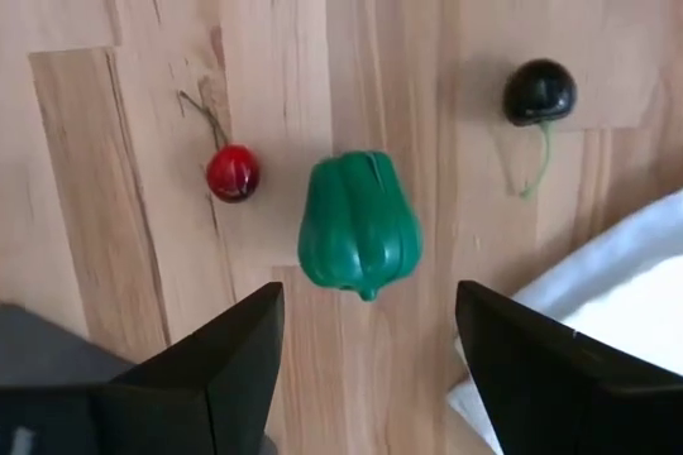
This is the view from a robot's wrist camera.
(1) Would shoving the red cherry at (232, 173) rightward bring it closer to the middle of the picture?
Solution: Yes.
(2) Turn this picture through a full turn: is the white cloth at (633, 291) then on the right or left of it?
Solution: Right.
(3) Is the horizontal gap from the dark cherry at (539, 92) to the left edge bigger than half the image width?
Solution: Yes.
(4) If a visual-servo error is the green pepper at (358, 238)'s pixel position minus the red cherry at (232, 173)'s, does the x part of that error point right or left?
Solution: Right.
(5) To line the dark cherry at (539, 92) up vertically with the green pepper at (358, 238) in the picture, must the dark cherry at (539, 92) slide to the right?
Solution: No.
